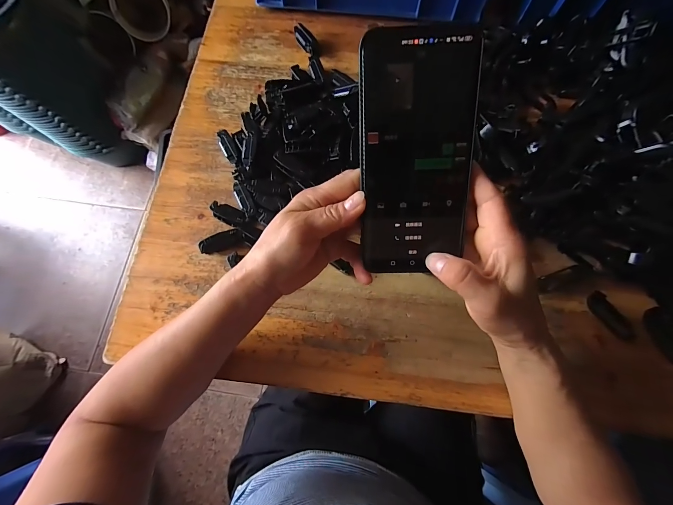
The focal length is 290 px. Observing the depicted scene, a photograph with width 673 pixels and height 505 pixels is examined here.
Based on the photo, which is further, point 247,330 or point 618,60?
point 618,60

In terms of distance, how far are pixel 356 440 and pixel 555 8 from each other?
2.071 feet

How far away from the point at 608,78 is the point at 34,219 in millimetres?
1727

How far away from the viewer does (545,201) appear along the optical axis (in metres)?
0.329

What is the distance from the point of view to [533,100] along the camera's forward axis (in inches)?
15.21

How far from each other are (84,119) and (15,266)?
65.5 centimetres

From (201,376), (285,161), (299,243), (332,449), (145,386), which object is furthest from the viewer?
(332,449)

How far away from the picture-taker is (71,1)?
88.9cm

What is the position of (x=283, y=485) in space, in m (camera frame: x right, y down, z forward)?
(-0.061, 0.268, 0.337)

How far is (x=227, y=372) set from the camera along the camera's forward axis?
303 millimetres

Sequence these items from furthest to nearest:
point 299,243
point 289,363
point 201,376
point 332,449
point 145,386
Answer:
point 332,449, point 289,363, point 201,376, point 145,386, point 299,243

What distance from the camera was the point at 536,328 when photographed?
0.687 ft

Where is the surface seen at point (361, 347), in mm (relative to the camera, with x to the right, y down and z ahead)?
(26, 99, 307)

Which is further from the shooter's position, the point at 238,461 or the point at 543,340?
the point at 238,461

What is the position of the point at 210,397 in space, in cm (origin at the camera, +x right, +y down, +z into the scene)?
(-41.6, 47.8, 97.0)

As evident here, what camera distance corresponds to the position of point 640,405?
11.44 inches

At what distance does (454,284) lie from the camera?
201 mm

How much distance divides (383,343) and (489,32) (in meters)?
0.435

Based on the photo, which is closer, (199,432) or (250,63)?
(250,63)

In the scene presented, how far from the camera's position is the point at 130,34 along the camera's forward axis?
1.015 meters

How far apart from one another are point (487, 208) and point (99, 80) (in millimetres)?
1389

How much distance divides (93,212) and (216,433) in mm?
1003

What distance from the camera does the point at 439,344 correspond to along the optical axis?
1.007ft
